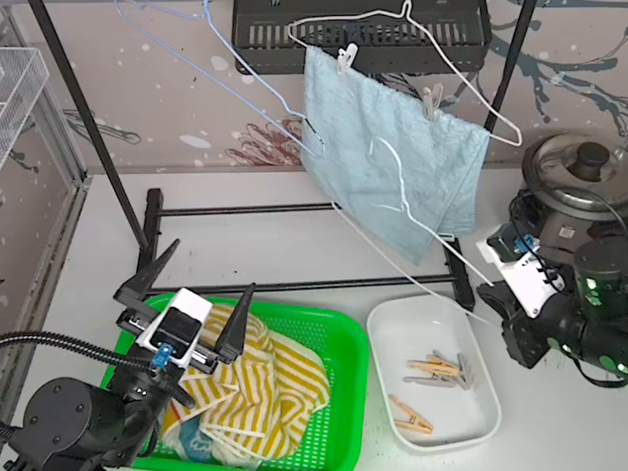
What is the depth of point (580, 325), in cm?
53.7
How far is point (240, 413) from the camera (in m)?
0.81
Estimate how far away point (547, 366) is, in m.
0.95
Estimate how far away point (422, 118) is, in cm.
82.1
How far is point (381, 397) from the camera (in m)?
0.85
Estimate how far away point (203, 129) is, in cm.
122.4
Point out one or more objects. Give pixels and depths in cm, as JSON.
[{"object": "teal patterned towel", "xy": [190, 430], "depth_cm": 86.0}, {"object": "white clothespin right blue towel", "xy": [431, 100], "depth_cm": 76.3}, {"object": "white hanger with blue towel", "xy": [517, 140], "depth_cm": 73.2}, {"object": "beige clothespin lower yellow towel", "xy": [413, 421], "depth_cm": 87.7}]
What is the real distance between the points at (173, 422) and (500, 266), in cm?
50.3
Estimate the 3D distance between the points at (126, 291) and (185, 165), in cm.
77.8
